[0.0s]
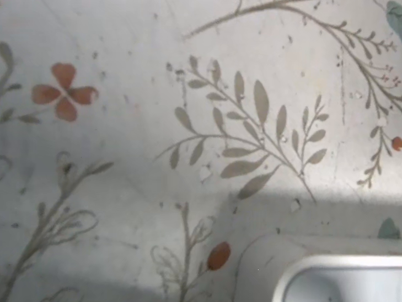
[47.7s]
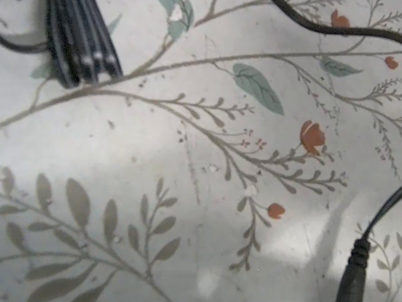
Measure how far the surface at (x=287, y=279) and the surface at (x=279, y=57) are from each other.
Roughly 7.3 cm.
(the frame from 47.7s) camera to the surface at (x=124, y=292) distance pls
10.4 cm from the camera.
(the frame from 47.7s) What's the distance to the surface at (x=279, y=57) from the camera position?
That's 13.5 cm.
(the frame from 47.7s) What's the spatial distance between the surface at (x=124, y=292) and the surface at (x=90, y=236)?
Roughly 1.6 cm in a straight line.
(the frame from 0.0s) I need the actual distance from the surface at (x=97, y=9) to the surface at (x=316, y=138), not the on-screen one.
It comes to 7.1 cm.
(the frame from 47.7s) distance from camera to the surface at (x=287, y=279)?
That's 11.9 cm.
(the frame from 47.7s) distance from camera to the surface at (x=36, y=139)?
Maybe 10.5 cm.
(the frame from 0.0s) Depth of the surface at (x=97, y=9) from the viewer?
Around 9.6 cm.
